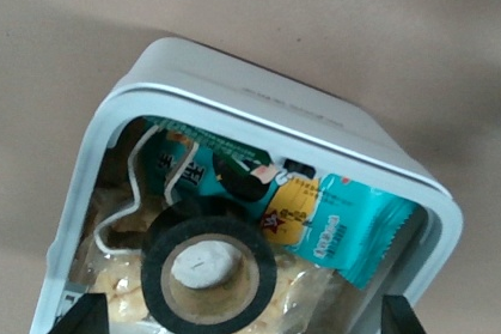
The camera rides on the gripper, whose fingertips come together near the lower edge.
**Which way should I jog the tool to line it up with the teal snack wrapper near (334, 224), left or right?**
Right

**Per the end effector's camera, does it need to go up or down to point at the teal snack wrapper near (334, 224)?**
Up

